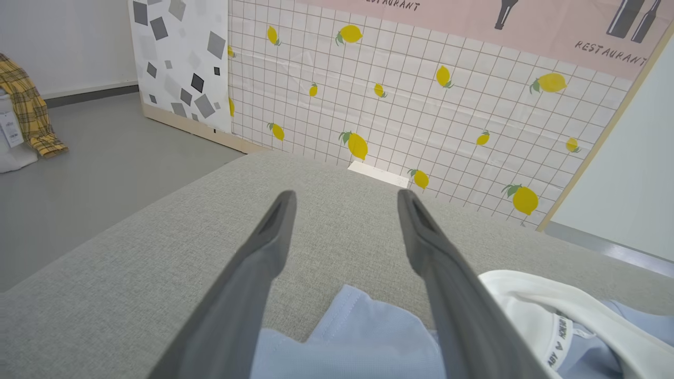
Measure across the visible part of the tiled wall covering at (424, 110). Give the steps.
True span ~ 123.8 cm
Endpoints: (230, 56), (586, 156)
Apparent span = sqrt((586 - 230)**2 + (156 - 56)**2) = 370 px
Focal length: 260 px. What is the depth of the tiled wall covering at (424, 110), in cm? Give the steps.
Distance from the camera = focal length * true span / apparent span = 260 * 123.8 / 370 = 87.0 cm
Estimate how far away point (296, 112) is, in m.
0.99
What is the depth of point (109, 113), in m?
1.32
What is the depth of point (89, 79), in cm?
136.4
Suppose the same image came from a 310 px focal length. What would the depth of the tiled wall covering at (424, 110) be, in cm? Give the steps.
Distance from the camera = focal length * true span / apparent span = 310 * 123.8 / 370 = 103.7 cm
